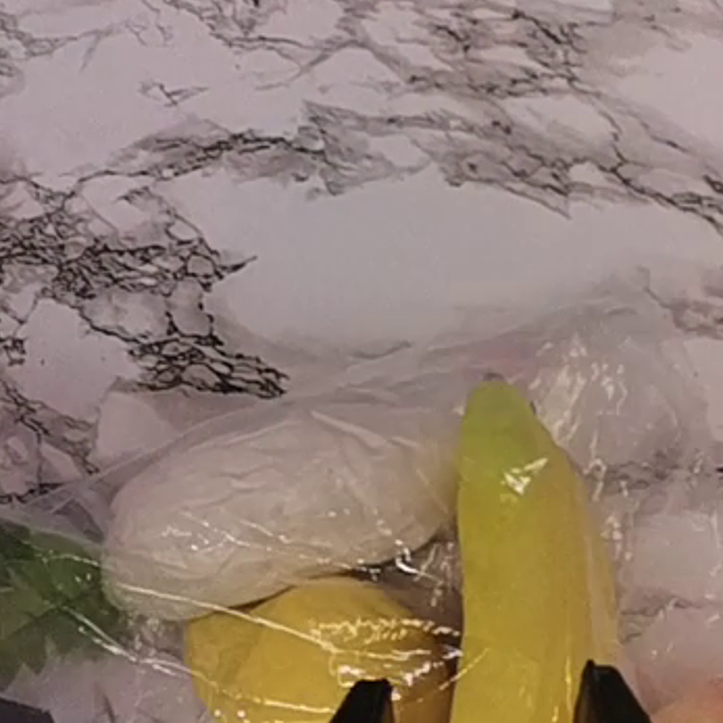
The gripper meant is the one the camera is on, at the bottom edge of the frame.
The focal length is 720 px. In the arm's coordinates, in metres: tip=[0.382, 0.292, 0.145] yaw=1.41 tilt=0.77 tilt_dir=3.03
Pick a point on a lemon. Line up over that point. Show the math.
Lemon: at (278, 661)
Where the gripper would land: (492, 651)
Gap right in the picture ≈ -0.058 m
Gap up in the picture ≈ -0.007 m
Picture right, in the arm's axes = (cos(yaw), sin(yaw)) = (cos(1.41), sin(1.41)) = (0.160, 0.987)
Picture up, in the arm's axes = (-sin(yaw), cos(yaw)) = (-0.987, 0.160)
Move = gap right · picture right + gap up · picture up = -0.058 · (0.160, 0.987) + (-0.007) · (-0.987, 0.160) = (-0.002, -0.058) m
New position = tip + move = (0.382, 0.292) + (-0.002, -0.058) = (0.380, 0.234) m
Length of the move = √((-0.002)² + (-0.058)²) = 0.058 m
Lined up before the move (within 0.02 m)? 0.058 ≥ 0.02, so no
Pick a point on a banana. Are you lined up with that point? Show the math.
Banana: at (540, 613)
Where the gripper would land: (492, 651)
Gap right in the picture ≈ 0.011 m
Gap up in the picture ≈ 0.008 m
Picture right, in the arm's axes = (cos(yaw), sin(yaw)) = (cos(1.41), sin(1.41)) = (0.160, 0.987)
Picture up, in the arm's axes = (-sin(yaw), cos(yaw)) = (-0.987, 0.160)
Move = gap right · picture right + gap up · picture up = 0.011 · (0.160, 0.987) + 0.008 · (-0.987, 0.160) = (-0.006, 0.012) m
New position = tip + move = (0.382, 0.292) + (-0.006, 0.012) = (0.376, 0.304) m
Length of the move = √((-0.006)² + 0.012²) = 0.013 m
Lined up (within 0.02 m)? 0.013 < 0.02, so yes
